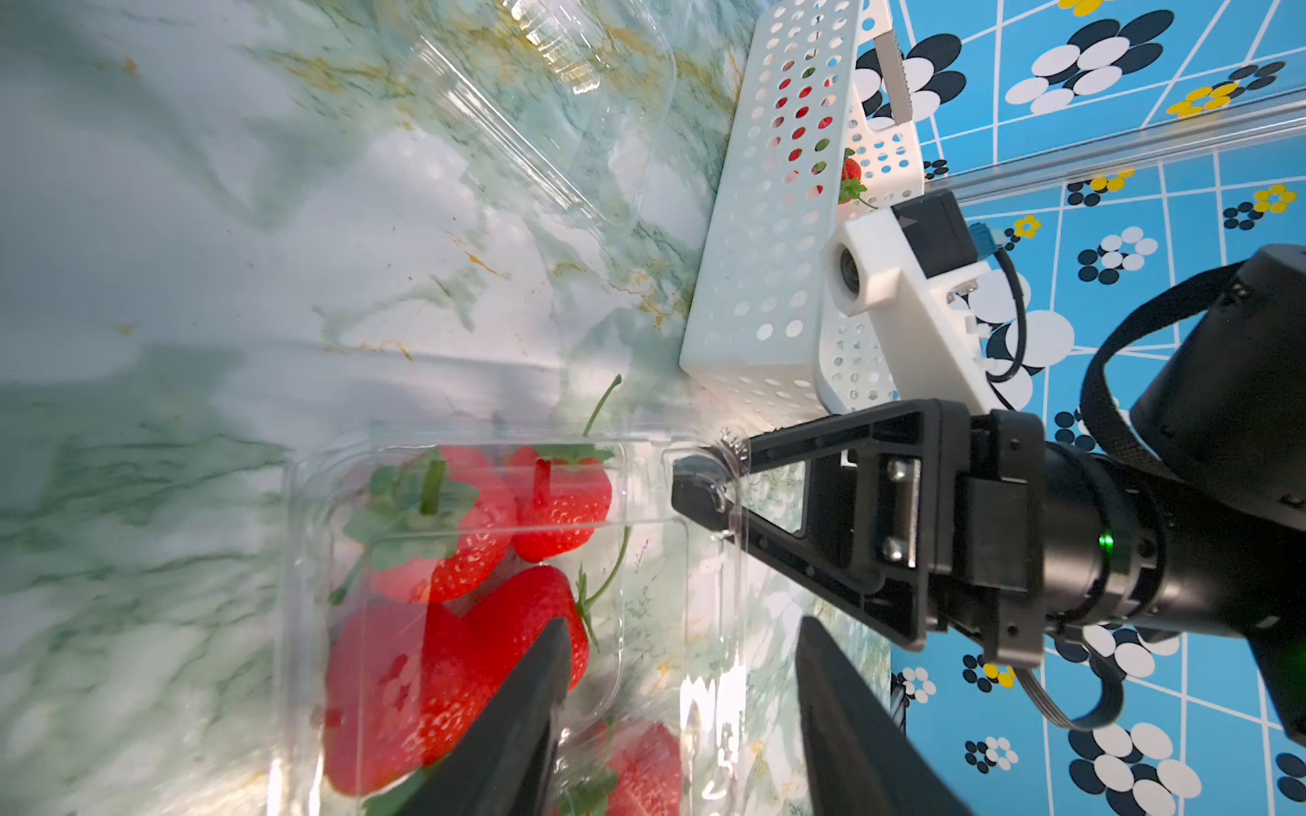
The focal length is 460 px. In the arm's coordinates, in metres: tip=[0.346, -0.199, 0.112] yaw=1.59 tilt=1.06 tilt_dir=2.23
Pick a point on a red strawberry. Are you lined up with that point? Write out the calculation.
Red strawberry: at (410, 687)
Where the gripper would land if lowered straight down: (485, 578)
Gap right in the image ≈ -0.021 m
Gap up in the image ≈ -0.019 m
Image right, in the arm's axes = (cos(yaw), sin(yaw)) = (cos(1.59), sin(1.59)) = (-0.019, 1.000)
Image up, in the arm's axes = (-sin(yaw), cos(yaw)) = (-1.000, -0.019)
Move = gap right · image right + gap up · image up = -0.021 · (-0.019, 1.000) + (-0.019) · (-1.000, -0.019) = (0.019, -0.021) m
Target = tip + move = (0.346, -0.199) + (0.019, -0.021) = (0.365, -0.220) m
Length of the move = √(0.019² + (-0.021)²) = 0.028 m
Lined up (within 0.02 m)? 0.028 ≥ 0.02, so no
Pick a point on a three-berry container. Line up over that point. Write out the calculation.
Three-berry container: at (460, 539)
Where the gripper would land if lowered straight down: (485, 578)
Gap right in the image ≈ -0.009 m
Gap up in the image ≈ 0.013 m
Image right, in the arm's axes = (cos(yaw), sin(yaw)) = (cos(1.59), sin(1.59)) = (-0.019, 1.000)
Image up, in the arm's axes = (-sin(yaw), cos(yaw)) = (-1.000, -0.019)
Move = gap right · image right + gap up · image up = -0.009 · (-0.019, 1.000) + 0.013 · (-1.000, -0.019) = (-0.013, -0.009) m
Target = tip + move = (0.346, -0.199) + (-0.013, -0.009) = (0.333, -0.208) m
Length of the move = √((-0.013)² + (-0.009)²) = 0.016 m
Already lined up (within 0.02 m)? 0.016 < 0.02, so yes
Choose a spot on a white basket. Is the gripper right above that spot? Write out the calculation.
White basket: at (791, 361)
Where the gripper would land if lowered straight down: (485, 578)
Gap right in the image ≈ 0.115 m
Gap up in the image ≈ 0.068 m
Image right, in the arm's axes = (cos(yaw), sin(yaw)) = (cos(1.59), sin(1.59)) = (-0.019, 1.000)
Image up, in the arm's axes = (-sin(yaw), cos(yaw)) = (-1.000, -0.019)
Move = gap right · image right + gap up · image up = 0.115 · (-0.019, 1.000) + 0.068 · (-1.000, -0.019) = (-0.070, 0.114) m
Target = tip + move = (0.346, -0.199) + (-0.070, 0.114) = (0.276, -0.085) m
Length of the move = √((-0.070)² + 0.114²) = 0.134 m
Lined up (within 0.02 m)? 0.134 ≥ 0.02, so no
